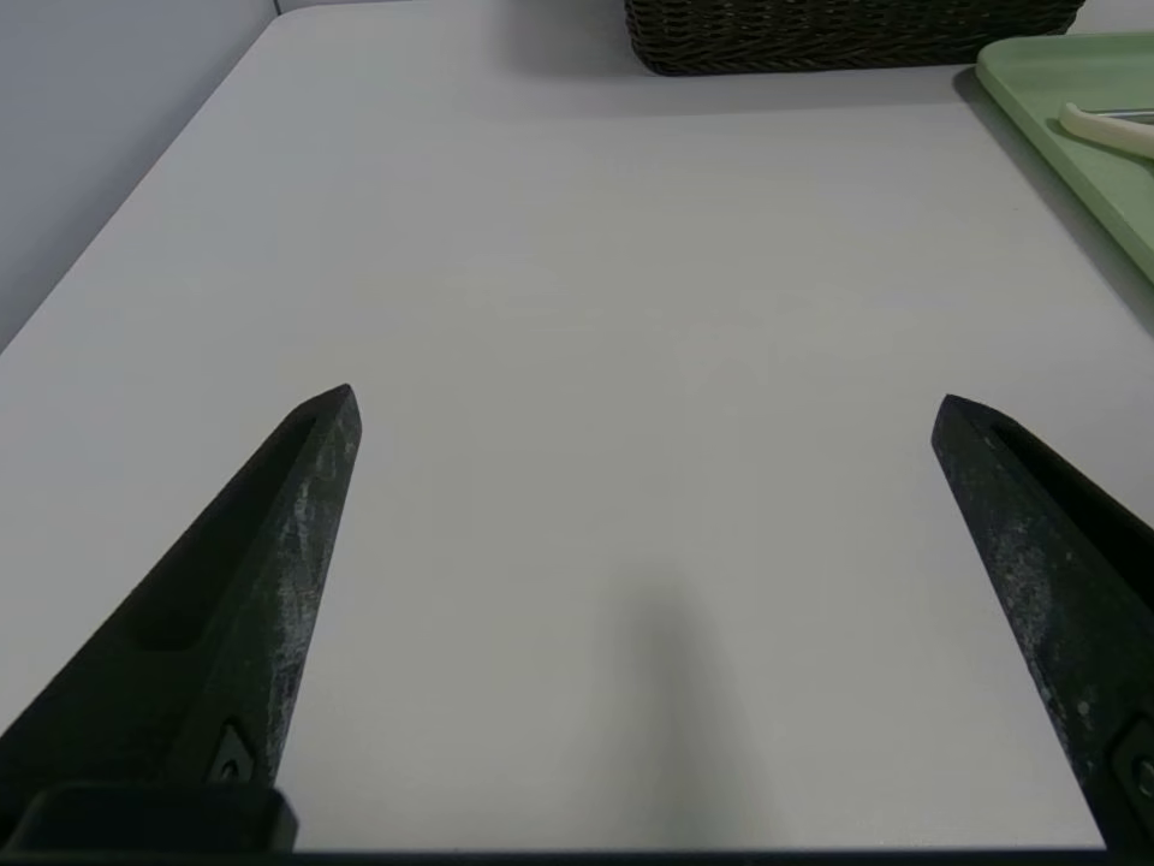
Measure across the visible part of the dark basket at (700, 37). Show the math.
True size ≈ 20.7 cm
Opposite edges: (631, 37), (1012, 37)
Size in the image = 1012 − 631 = 381 px
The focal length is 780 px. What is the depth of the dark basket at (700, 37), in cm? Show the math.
Depth = focal length × true size ÷ size in the image = 780 × 20.7 ÷ 381 = 42.4 cm
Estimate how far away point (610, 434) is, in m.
0.245
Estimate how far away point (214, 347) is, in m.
0.287
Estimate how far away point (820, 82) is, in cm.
42.0
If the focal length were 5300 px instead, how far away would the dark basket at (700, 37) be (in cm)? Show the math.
Depth = focal length × true size ÷ size in the image = 5300 × 20.7 ÷ 381 = 288.0 cm
